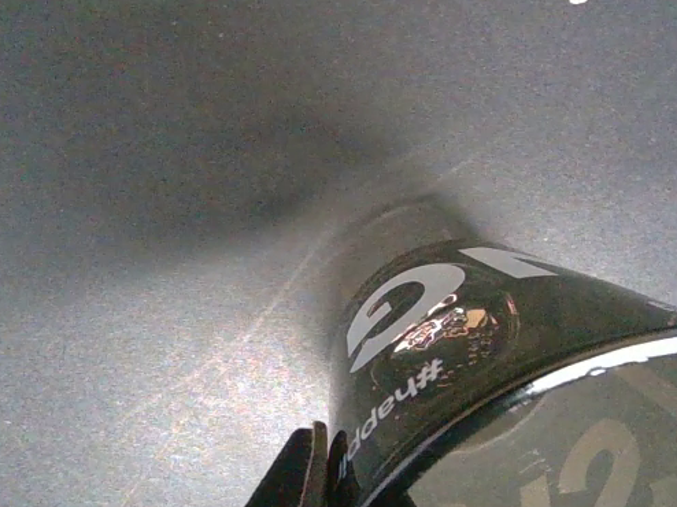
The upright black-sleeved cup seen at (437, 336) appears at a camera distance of 3.4 in.
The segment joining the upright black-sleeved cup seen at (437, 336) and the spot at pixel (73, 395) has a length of 4.3 in.
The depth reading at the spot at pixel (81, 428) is 5.8 in.
